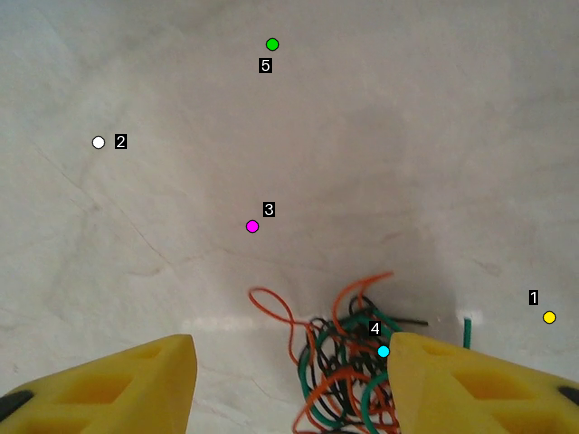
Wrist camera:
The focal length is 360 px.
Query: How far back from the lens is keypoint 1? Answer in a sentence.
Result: The depth at keypoint 1 is 17.2 cm.
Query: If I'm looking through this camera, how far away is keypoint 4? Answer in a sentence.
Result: In camera coordinates, keypoint 4 has a depth of 17.8 cm.
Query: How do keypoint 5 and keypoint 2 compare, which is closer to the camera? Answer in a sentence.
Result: When keypoint 5 and keypoint 2 are compared by distance to the camera, the closer is keypoint 5.
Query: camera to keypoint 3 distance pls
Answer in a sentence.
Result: Keypoint 3 has a depth from the camera of 19.6 cm.
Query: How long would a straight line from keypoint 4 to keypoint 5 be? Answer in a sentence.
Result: The straight-line distance between keypoint 4 and keypoint 5 is 16.2 cm.
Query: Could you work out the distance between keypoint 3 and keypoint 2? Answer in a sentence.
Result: Going straight from keypoint 3 to keypoint 2 covers 10.4 cm.
